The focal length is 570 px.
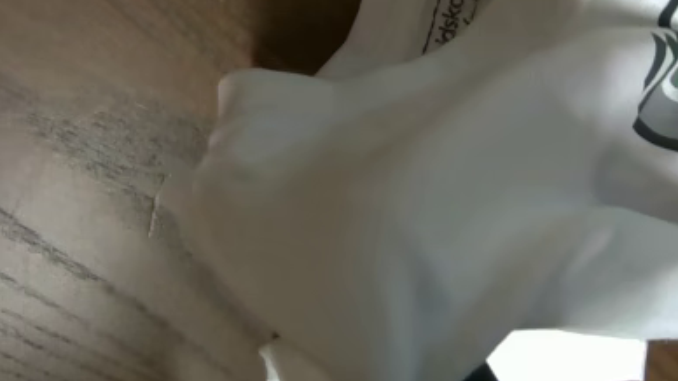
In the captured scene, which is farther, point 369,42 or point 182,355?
point 182,355

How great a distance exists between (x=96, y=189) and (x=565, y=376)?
185 millimetres

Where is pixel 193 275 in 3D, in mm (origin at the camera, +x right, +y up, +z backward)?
(-50, -29, -210)

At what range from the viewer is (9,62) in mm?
183

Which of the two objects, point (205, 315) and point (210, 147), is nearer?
point (210, 147)

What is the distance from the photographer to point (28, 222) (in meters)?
0.196

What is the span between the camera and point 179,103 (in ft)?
0.639

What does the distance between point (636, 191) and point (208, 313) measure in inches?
6.50

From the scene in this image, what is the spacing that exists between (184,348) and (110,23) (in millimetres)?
114

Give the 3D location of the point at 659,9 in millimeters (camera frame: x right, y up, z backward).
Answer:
(119, 67, -191)

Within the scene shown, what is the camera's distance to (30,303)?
0.663 feet

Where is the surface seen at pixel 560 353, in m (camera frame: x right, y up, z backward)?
(0.086, -0.064, -0.216)

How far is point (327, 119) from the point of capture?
0.190 meters

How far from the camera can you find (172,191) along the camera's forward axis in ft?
0.661

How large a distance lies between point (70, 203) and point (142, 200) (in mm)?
21

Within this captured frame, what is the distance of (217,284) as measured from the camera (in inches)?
8.37

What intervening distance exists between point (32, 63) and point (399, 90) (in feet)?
0.371

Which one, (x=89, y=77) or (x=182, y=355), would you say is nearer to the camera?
(x=89, y=77)

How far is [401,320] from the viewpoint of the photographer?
0.088 m

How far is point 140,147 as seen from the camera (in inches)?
7.72
